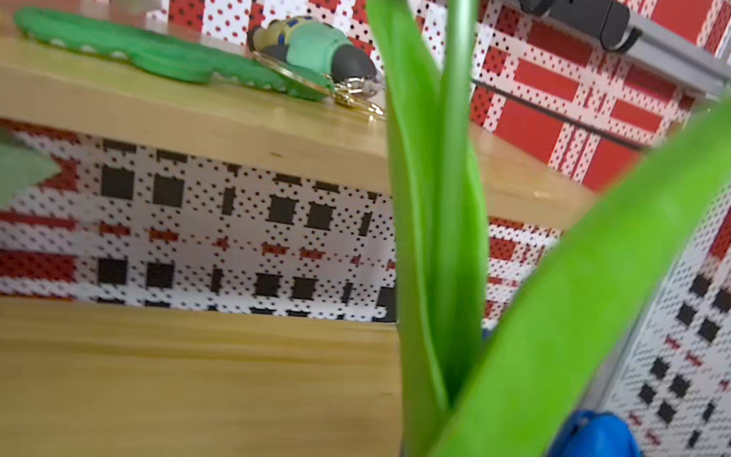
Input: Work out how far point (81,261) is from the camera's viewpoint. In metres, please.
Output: Roughly 0.405 m from the viewpoint.
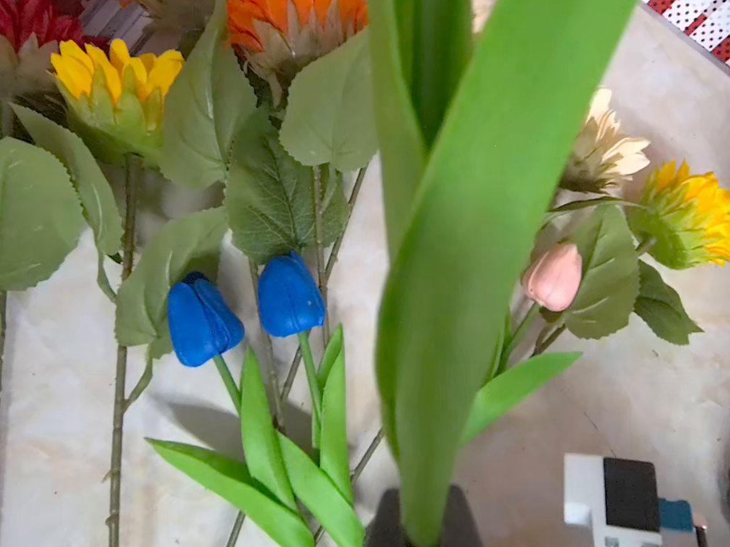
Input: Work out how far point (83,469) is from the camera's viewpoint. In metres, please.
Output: Roughly 0.278 m from the viewpoint.
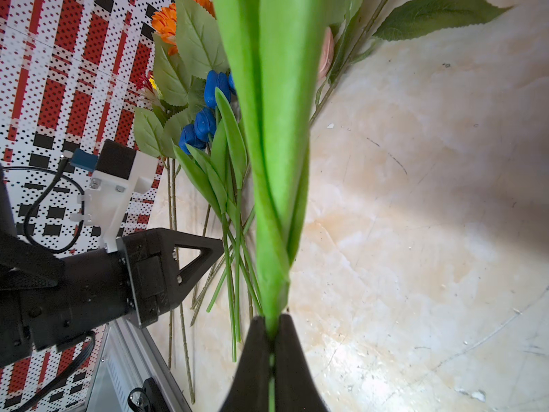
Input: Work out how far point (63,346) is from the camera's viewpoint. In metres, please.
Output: Roughly 0.161 m from the viewpoint.
